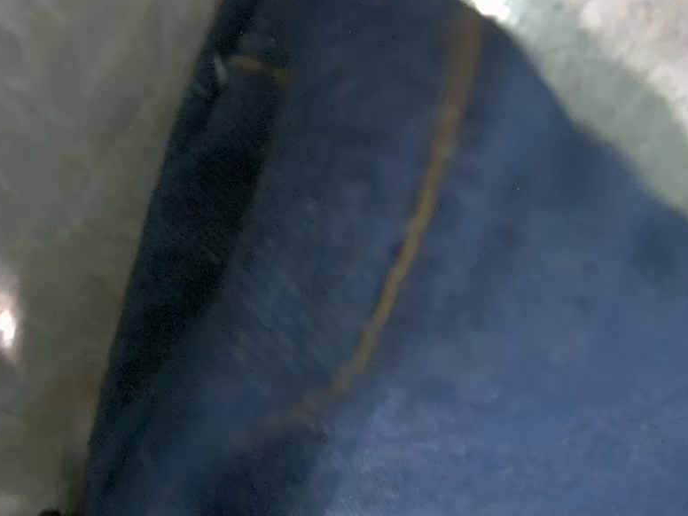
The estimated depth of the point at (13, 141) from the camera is 2 in.
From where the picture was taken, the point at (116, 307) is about 3 in away.
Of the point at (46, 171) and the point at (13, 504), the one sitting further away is the point at (13, 504).
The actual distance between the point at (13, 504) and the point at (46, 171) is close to 2 in.
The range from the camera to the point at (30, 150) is 2 in.
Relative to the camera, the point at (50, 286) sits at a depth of 3 in.
